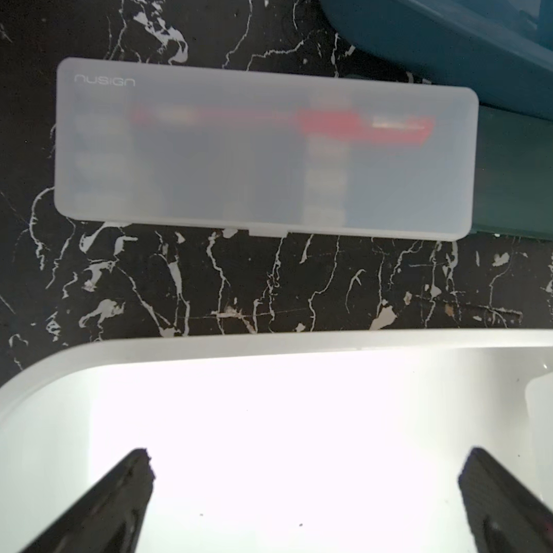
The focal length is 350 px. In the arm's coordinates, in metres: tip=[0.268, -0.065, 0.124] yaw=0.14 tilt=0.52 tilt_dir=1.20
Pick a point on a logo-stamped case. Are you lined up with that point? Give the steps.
Logo-stamped case: at (264, 146)
Spot straight below the gripper: (259, 363)
Offset right in the picture ≈ -0.001 m
Offset up in the picture ≈ 0.104 m
Picture right, in the arm's axes = (cos(yaw), sin(yaw)) = (cos(0.14), sin(0.14)) = (0.990, 0.140)
Picture up, in the arm's axes = (-sin(yaw), cos(yaw)) = (-0.140, 0.990)
Move = offset right * picture right + offset up * picture up = -0.001 * (0.990, 0.140) + 0.104 * (-0.140, 0.990) = (-0.016, 0.103) m
New position = tip + move = (0.268, -0.065) + (-0.016, 0.103) = (0.252, 0.038) m
Length of the move = sqrt((-0.016)^2 + 0.103^2) = 0.104 m
Lined up (within 0.02 m)? 0.104 >= 0.02, so no
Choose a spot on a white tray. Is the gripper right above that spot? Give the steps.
White tray: at (280, 415)
Spot straight below the gripper: (259, 363)
Offset right in the picture ≈ 0.012 m
Offset up in the picture ≈ -0.030 m
Picture right, in the arm's axes = (cos(yaw), sin(yaw)) = (cos(0.14), sin(0.14)) = (0.990, 0.140)
Picture up, in the arm's axes = (-sin(yaw), cos(yaw)) = (-0.140, 0.990)
Move = offset right * picture right + offset up * picture up = 0.012 * (0.990, 0.140) + (-0.030) * (-0.140, 0.990) = (0.016, -0.028) m
New position = tip + move = (0.268, -0.065) + (0.016, -0.028) = (0.284, -0.093) m
Length of the move = sqrt(0.016^2 + (-0.028)^2) = 0.032 m
Lined up (within 0.02 m)? 0.032 >= 0.02, so no
